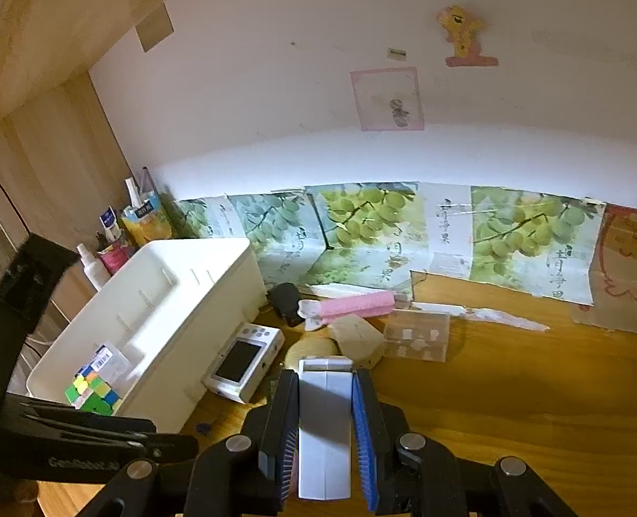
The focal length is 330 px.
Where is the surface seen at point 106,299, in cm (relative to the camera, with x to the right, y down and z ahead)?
(-32.7, 5.4, 43.2)

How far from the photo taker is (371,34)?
0.911 ft

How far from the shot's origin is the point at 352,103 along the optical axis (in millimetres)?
338

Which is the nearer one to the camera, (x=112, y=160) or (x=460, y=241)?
(x=460, y=241)

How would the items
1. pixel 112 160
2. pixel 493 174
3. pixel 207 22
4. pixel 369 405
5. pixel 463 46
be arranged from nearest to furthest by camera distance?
pixel 369 405, pixel 463 46, pixel 493 174, pixel 207 22, pixel 112 160

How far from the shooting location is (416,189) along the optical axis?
0.366 meters

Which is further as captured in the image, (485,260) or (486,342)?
(485,260)

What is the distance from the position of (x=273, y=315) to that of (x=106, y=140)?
0.519 meters

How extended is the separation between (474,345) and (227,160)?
41.6cm

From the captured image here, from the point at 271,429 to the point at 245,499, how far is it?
0.021m

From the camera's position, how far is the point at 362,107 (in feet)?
1.102

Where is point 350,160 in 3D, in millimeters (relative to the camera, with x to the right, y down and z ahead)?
(38, -118, 385)

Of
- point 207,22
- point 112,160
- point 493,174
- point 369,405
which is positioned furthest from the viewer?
point 112,160

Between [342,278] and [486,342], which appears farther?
[342,278]

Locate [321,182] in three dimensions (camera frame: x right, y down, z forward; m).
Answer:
(0.004, -0.099, 0.426)

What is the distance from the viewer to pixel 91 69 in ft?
1.534

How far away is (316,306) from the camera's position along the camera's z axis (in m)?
0.357

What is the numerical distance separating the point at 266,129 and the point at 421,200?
8.53 inches

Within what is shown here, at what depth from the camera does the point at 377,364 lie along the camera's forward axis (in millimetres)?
306

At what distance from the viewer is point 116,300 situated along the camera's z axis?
44.7 cm

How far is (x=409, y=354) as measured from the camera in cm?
30.1

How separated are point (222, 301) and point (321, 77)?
271mm

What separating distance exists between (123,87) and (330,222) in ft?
1.502
